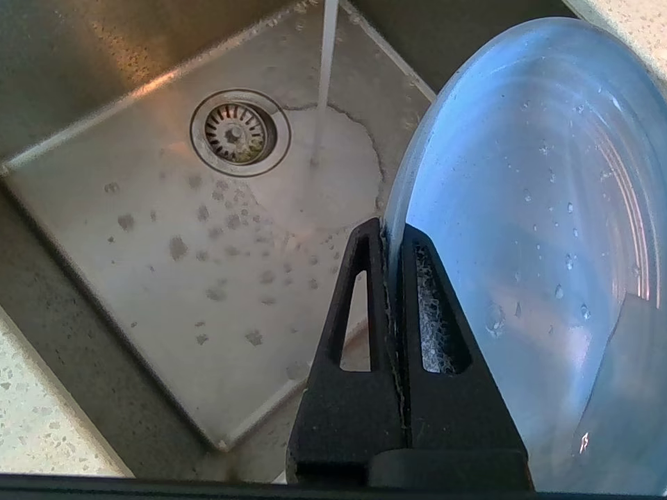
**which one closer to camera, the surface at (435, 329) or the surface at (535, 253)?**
The surface at (435, 329), it seems.

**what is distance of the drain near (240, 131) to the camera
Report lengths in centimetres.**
The drain near (240, 131) sits about 58 centimetres away.

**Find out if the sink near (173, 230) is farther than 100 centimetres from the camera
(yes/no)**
No.

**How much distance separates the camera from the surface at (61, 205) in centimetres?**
It's 51 centimetres away.

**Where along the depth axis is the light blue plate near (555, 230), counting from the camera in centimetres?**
That's 20 centimetres.

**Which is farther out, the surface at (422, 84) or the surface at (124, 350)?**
The surface at (422, 84) is more distant.

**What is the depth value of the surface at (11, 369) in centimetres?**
24 centimetres or so.

